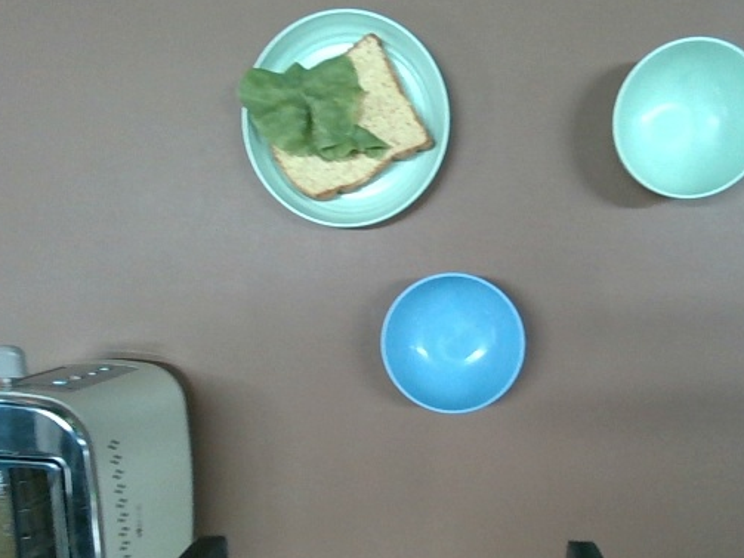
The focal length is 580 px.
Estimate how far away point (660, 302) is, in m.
0.58
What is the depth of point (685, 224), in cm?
56.5
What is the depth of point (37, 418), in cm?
45.3
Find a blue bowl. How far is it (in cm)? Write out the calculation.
Pixel: (453, 330)
Endpoints: (382, 342), (524, 342)
Apparent span = 524 − 382 = 142 px
Real span ≈ 13.9 cm
Distance from the camera = focal length × real span ÷ apparent span = 580 × 13.9 ÷ 142 = 56.8 cm
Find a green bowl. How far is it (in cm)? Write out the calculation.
Pixel: (692, 111)
Endpoints: (692, 37), (692, 197)
Apparent span = 197 − 37 = 160 px
Real span ≈ 13.6 cm
Distance from the camera = focal length × real span ÷ apparent span = 580 × 13.6 ÷ 160 = 49.3 cm
